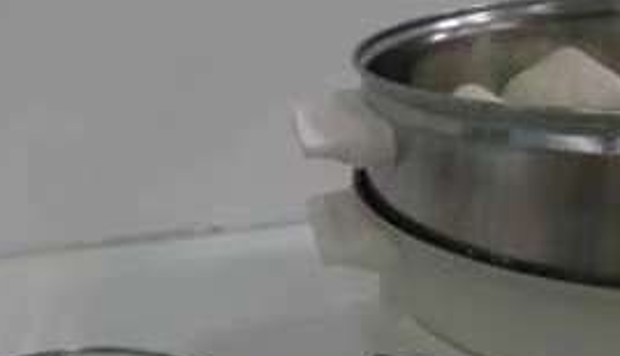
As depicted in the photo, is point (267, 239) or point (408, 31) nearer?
point (408, 31)

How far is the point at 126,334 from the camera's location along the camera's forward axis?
582 millimetres

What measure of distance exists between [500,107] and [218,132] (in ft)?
1.389

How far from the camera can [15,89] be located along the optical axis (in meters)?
0.667

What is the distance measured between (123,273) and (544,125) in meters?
0.456

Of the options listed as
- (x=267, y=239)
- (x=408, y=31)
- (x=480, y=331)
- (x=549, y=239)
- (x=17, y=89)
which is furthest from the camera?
(x=267, y=239)

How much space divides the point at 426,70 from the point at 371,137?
13.2 cm

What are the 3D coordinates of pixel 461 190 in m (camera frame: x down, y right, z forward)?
(0.006, 0.065, 0.353)

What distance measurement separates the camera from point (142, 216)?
0.729m

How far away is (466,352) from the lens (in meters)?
0.386

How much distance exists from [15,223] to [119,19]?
0.225 m

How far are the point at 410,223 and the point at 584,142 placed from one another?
3.99 inches

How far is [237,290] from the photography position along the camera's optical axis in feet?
2.096

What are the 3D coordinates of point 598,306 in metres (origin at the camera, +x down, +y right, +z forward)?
(0.053, 0.115, 0.332)

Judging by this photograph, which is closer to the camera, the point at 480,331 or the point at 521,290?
the point at 521,290

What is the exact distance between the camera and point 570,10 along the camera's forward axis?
539 mm

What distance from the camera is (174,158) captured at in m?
0.715

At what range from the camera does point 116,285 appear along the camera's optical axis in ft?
2.150

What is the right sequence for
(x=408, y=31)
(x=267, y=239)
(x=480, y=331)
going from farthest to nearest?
1. (x=267, y=239)
2. (x=408, y=31)
3. (x=480, y=331)

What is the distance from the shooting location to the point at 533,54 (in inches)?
20.78

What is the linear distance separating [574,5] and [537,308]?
26.9 centimetres

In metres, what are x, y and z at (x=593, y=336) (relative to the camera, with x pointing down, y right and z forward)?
(0.066, 0.116, 0.339)

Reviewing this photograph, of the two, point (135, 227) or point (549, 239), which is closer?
point (549, 239)
